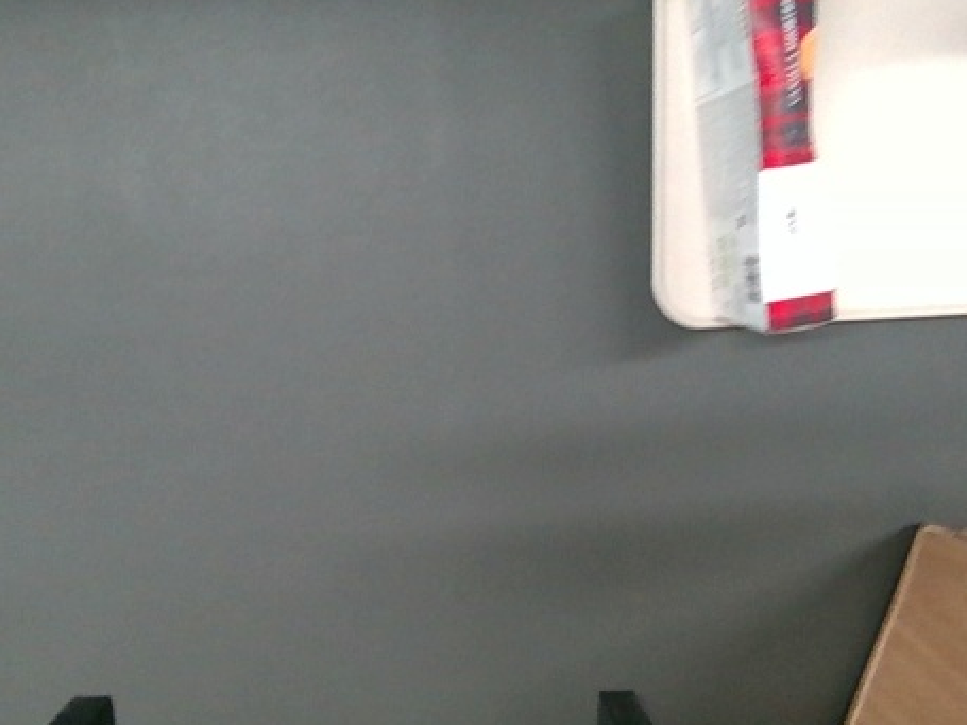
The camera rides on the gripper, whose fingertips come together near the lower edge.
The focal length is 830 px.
Question: Say how the jaws should travel, in their own frame, to arrive at the box near (753, 7).
Answer: right: 19.6 cm, then up: 23.1 cm, then forward: 31.5 cm

